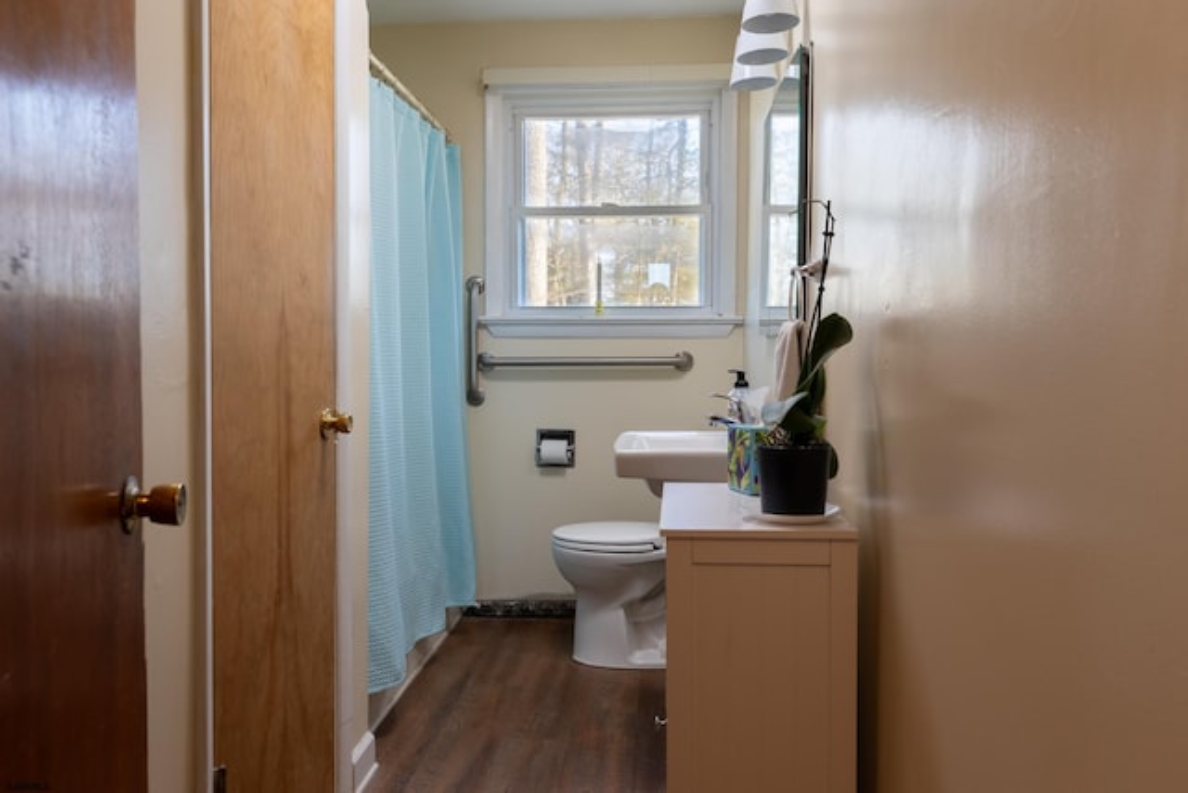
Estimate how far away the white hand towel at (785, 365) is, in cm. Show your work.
Endpoints: (790, 320), (784, 400)
Real size ≈ 14.7 cm
Apparent size = √((790 - 784)² + (400 - 320)²) = 80 px
Focal length ≈ 910 px
Depth = focal length · real size / apparent size = 910 · 14.7 / 80 = 167.2 cm
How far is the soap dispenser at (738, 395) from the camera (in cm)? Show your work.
Endpoints: (737, 369), (738, 422)
Real size ≈ 15.0 cm
Apparent size = √((738 - 737)² + (422 - 369)²) = 53 px
Depth = focal length · real size / apparent size = 910 · 15.0 / 53 = 257.5 cm
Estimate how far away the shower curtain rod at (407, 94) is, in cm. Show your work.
Endpoints: (368, 58), (451, 142)
Real size ≈ 34.1 cm
Apparent size = √((451 - 368)² + (142 - 58)²) = 118 px
Depth = focal length · real size / apparent size = 910 · 34.1 / 118 = 263.0 cm
